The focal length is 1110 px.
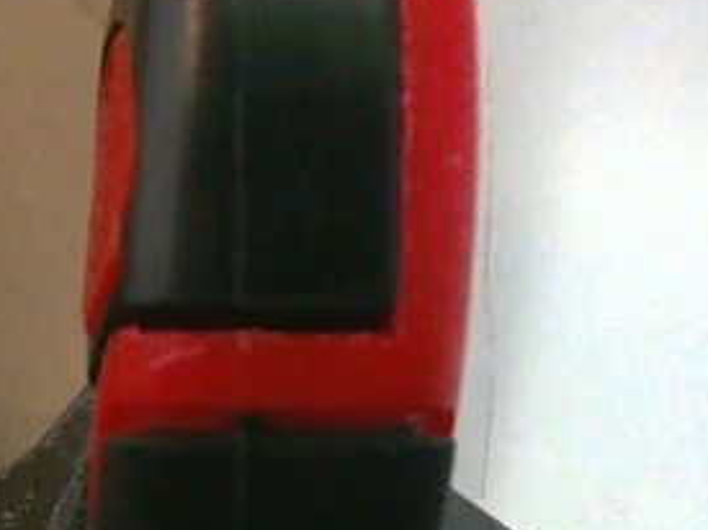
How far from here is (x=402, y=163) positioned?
2.58 inches

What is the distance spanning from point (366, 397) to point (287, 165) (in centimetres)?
1.4

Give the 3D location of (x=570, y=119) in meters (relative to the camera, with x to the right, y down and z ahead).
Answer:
(0.048, -0.033, 0.259)

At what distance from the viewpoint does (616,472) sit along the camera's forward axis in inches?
9.75

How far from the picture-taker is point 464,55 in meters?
0.069

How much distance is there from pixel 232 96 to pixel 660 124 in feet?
0.686

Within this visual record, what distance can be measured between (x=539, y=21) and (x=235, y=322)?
0.213 metres

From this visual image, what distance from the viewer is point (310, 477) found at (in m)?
0.066

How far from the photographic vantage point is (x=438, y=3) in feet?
0.224

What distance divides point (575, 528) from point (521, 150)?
0.277ft

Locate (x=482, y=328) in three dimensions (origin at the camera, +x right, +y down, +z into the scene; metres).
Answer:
(0.028, 0.014, 0.254)

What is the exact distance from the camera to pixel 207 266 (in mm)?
63

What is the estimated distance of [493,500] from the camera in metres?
0.249

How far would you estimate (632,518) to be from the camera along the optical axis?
9.69 inches

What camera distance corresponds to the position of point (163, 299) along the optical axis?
63 mm

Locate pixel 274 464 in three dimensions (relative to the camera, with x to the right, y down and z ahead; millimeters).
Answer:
(-5, 12, 65)
